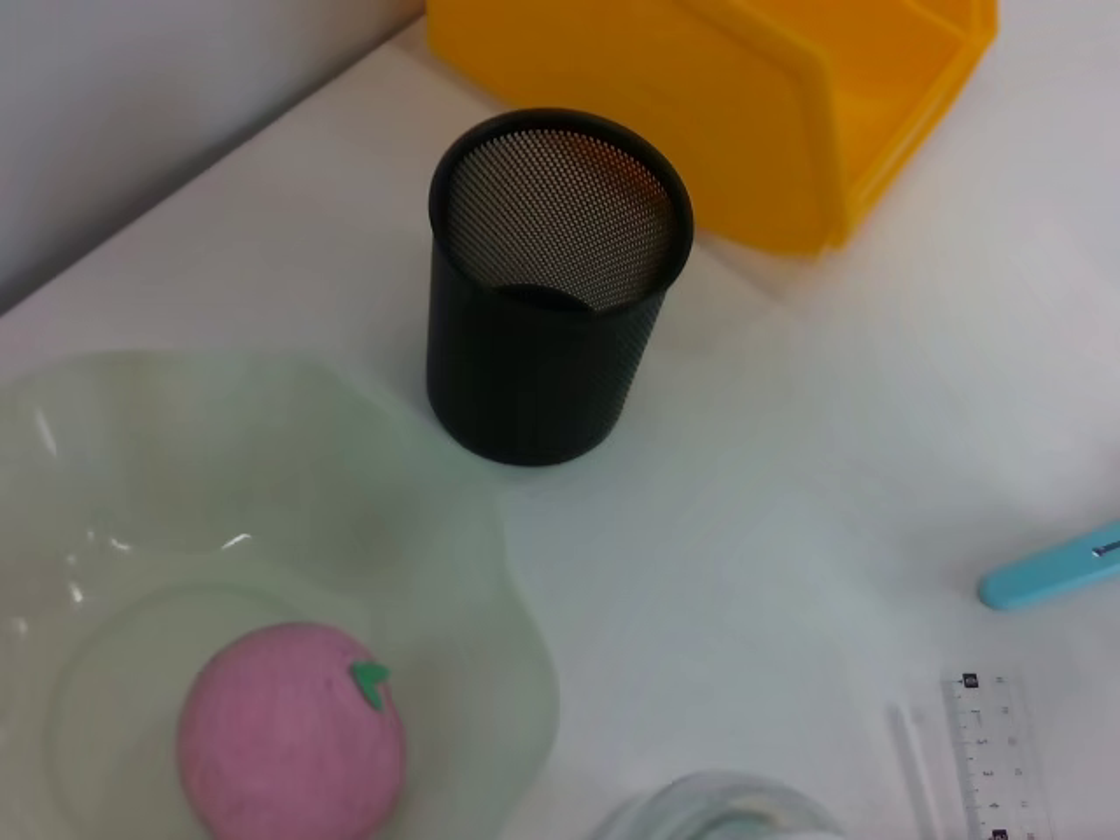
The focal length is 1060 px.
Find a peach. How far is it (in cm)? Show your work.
Position in the image: (294, 730)
Endpoints: (177, 731), (403, 731)
Size in the image = 403 − 177 = 226 px
Real size ≈ 6.3 cm
Distance = focal length × real size ÷ size in the image = 1060 × 6.3 ÷ 226 = 29.5 cm
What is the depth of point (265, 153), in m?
0.46
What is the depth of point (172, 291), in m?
0.42
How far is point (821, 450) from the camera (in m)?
0.42
